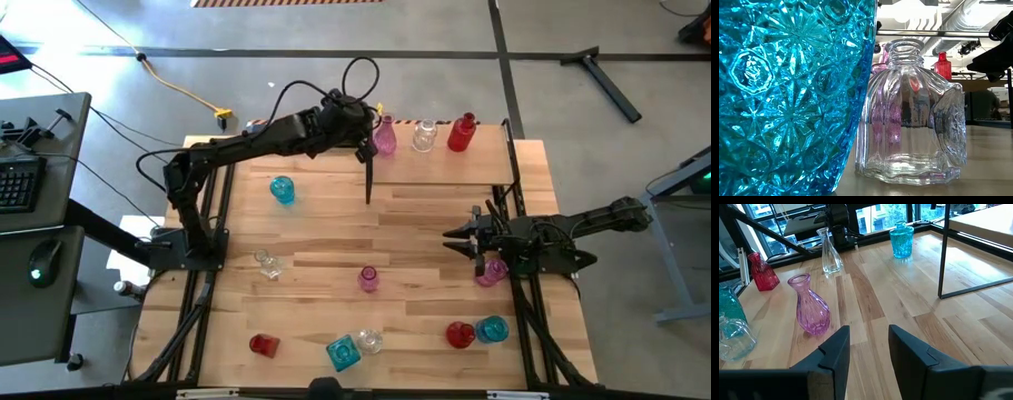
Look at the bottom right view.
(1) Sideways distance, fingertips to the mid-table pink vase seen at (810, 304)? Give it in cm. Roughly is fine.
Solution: Something like 8 centimeters left.
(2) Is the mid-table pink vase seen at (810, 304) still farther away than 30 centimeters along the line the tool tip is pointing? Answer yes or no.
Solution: No
